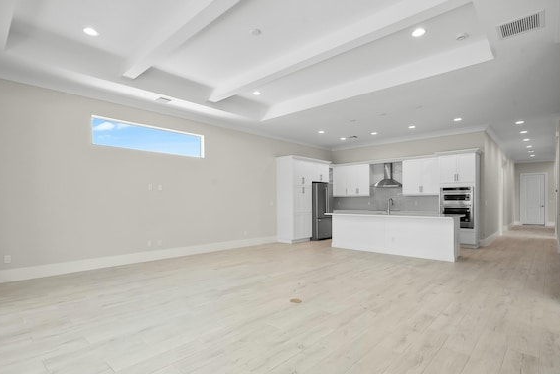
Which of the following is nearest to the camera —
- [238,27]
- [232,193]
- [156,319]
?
[156,319]

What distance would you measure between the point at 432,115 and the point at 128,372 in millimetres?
6991

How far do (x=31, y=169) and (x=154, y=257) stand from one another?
2.48 metres

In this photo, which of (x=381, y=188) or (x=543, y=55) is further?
(x=381, y=188)

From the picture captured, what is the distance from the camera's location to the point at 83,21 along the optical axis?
3499 mm

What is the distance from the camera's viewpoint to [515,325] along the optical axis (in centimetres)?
272

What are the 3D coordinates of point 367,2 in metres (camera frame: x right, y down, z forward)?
(0.92, -1.94, 3.17)

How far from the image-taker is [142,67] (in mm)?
4235

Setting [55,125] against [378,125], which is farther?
[378,125]

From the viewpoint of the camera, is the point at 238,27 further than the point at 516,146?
No

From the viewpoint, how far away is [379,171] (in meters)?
9.35

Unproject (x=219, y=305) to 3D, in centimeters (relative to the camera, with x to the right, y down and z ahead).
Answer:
(-66, 131, 316)

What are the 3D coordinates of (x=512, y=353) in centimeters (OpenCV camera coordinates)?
(176, 126, 221)

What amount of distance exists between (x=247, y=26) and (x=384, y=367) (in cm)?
373

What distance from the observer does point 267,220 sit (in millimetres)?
8045

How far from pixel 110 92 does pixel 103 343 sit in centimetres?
422

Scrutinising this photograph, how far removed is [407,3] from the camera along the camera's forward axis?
3.12 m

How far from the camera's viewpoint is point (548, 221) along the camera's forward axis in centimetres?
1289

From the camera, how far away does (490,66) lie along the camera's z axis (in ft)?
13.7

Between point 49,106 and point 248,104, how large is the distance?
3.61m

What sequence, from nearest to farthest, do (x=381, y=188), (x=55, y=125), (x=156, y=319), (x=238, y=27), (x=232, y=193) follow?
1. (x=156, y=319)
2. (x=238, y=27)
3. (x=55, y=125)
4. (x=232, y=193)
5. (x=381, y=188)

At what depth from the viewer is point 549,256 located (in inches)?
243

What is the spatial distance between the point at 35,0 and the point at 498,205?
12.1 meters
